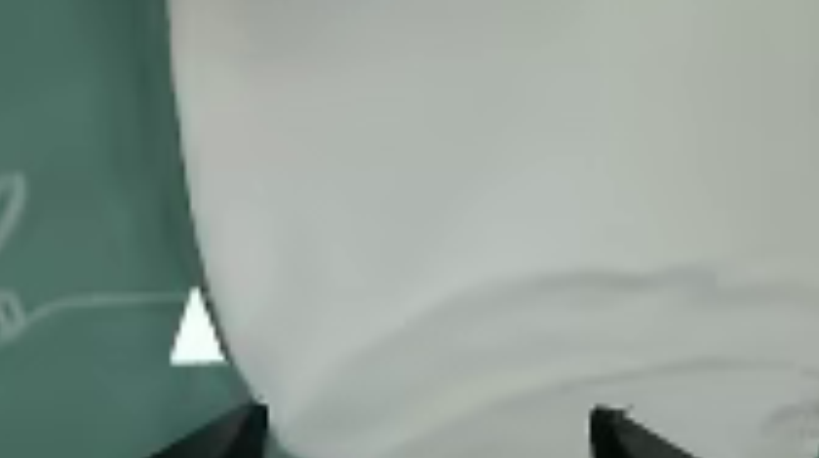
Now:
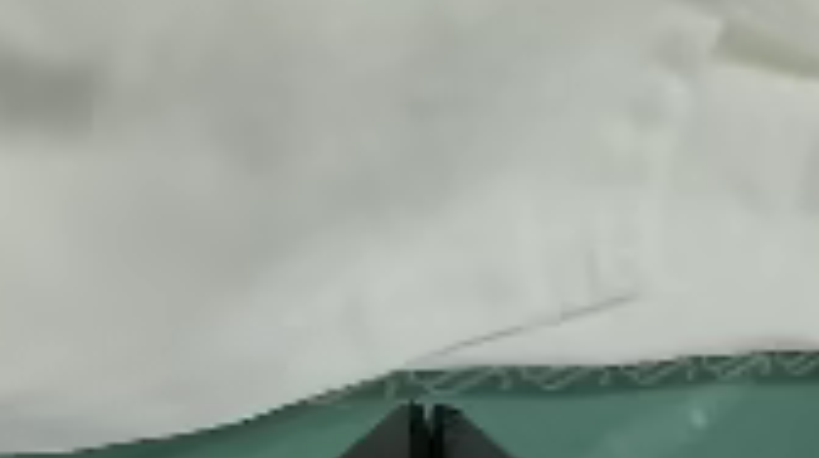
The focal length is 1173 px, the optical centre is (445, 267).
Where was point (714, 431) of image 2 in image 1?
out of view
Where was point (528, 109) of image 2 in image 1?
out of view
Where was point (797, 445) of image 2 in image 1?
out of view
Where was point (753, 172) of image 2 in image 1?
out of view
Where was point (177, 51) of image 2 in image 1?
out of view
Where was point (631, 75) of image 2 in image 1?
out of view
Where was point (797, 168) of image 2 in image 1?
out of view
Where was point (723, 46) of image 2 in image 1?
out of view
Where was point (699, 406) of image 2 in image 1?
out of view
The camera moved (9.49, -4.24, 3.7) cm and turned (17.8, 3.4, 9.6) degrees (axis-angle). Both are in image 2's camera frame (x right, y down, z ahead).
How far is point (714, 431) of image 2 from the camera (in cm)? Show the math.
In image 1: out of view, so can't triangulate
Estimated depth ~ 34.3 cm
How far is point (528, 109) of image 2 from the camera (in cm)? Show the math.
In image 1: out of view, so can't triangulate
Estimated depth ~ 27.8 cm
